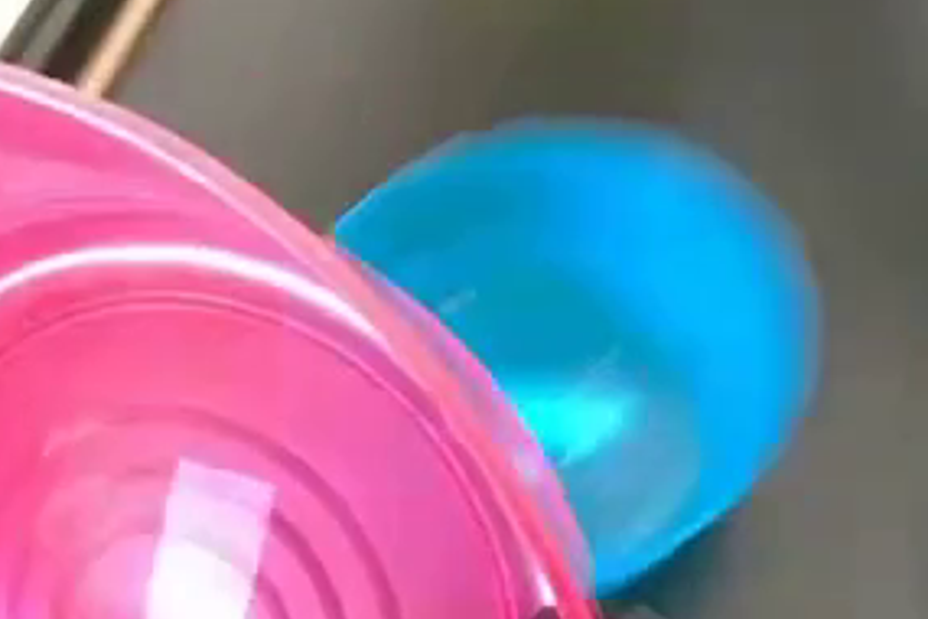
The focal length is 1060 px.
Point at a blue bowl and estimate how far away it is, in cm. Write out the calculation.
Location: (581, 242)
Edges: (489, 133), (753, 485)
Size in pixels = √((753 − 489)² + (485 − 133)²) = 440 px
Actual size ≈ 11.1 cm
Distance from the camera = focal length × actual size ÷ size in pixels = 1060 × 11.1 ÷ 440 = 26.7 cm
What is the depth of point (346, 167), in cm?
32.6
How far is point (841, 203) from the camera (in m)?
0.306
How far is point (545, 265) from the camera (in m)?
0.287
